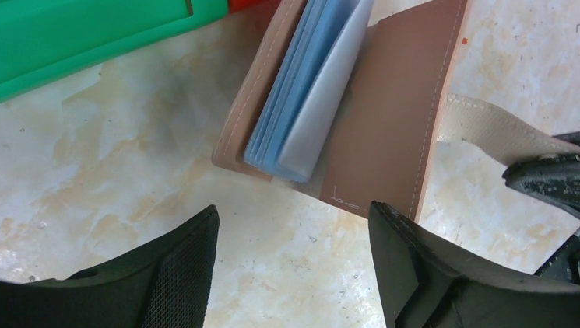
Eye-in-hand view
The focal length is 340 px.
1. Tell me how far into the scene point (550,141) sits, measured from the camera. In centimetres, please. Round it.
13 centimetres
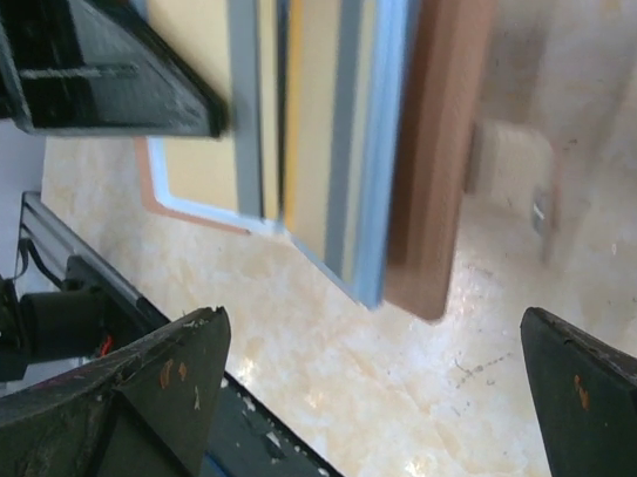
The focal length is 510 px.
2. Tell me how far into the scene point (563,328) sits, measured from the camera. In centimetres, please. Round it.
11 centimetres
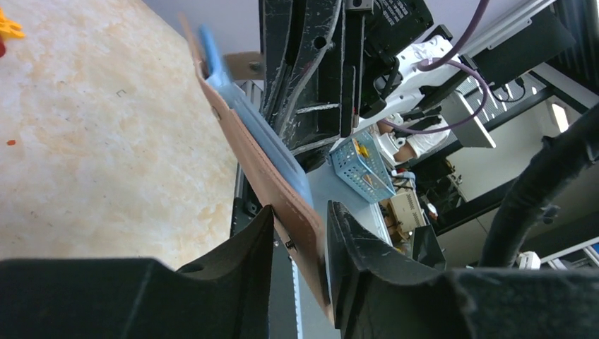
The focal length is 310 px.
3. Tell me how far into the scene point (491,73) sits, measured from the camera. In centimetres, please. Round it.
84 centimetres
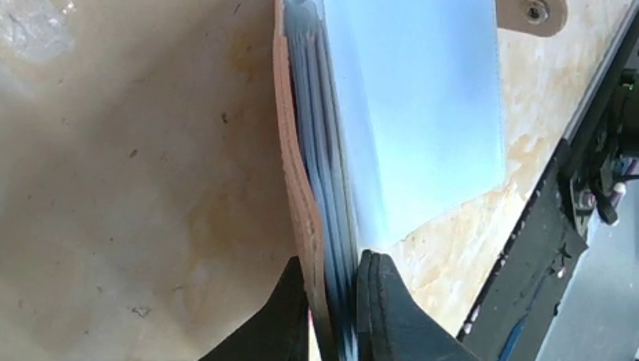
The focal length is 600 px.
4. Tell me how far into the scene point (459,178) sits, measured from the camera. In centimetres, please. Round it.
20 centimetres
